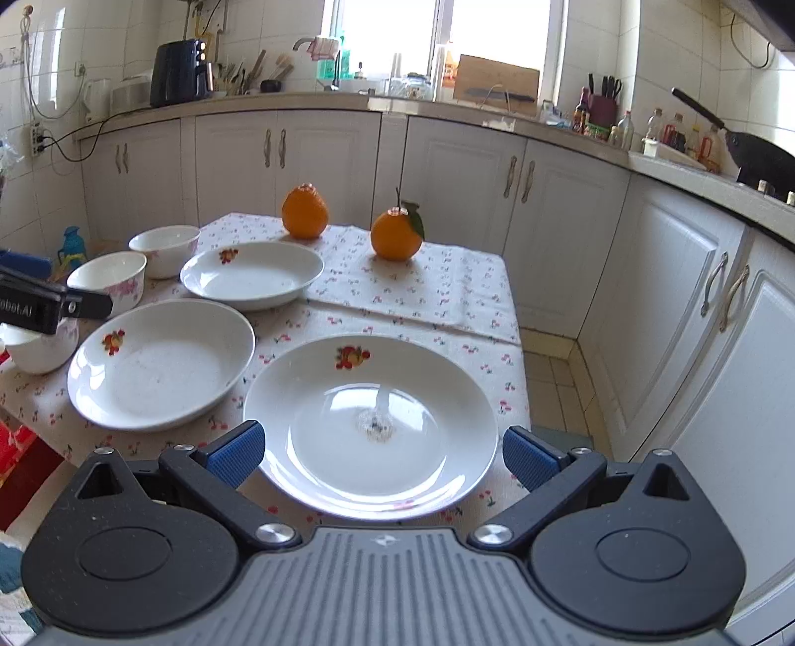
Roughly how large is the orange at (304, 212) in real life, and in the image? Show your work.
Real size ≈ 8.1 cm
Edge pixels: (286, 229), (322, 197)
Apparent size = sqrt((322 - 286)^2 + (229 - 197)^2) = 48 px
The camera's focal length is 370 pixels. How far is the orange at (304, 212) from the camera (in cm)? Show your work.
Depth = focal length * real size / apparent size = 370 * 8.1 / 48 = 62.4 cm
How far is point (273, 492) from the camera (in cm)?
22.6
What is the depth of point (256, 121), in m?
1.107
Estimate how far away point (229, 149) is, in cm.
118.1
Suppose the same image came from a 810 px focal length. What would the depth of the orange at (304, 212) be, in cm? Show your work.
Depth = focal length * real size / apparent size = 810 * 8.1 / 48 = 136.7 cm
